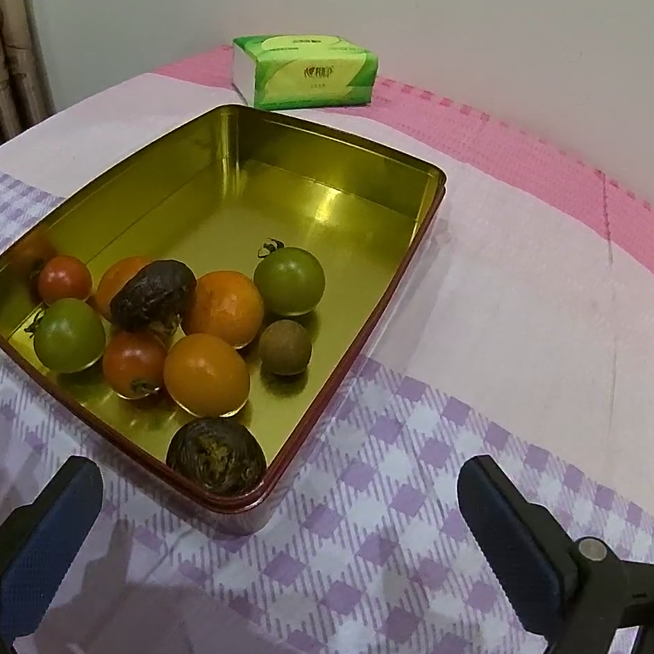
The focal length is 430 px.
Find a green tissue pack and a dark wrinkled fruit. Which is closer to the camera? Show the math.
Green tissue pack: at (277, 71), depth ≈ 35.2 cm
Dark wrinkled fruit: at (153, 297), depth ≈ 16.6 cm
Depths: 16.6 < 35.2
Closer to the camera: dark wrinkled fruit
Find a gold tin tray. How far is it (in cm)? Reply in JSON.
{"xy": [239, 178], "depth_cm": 30.0}
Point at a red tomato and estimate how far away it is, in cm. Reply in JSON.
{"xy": [65, 278], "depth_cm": 20.8}
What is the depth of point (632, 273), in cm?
27.1
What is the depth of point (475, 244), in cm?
27.1
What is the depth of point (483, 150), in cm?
36.3
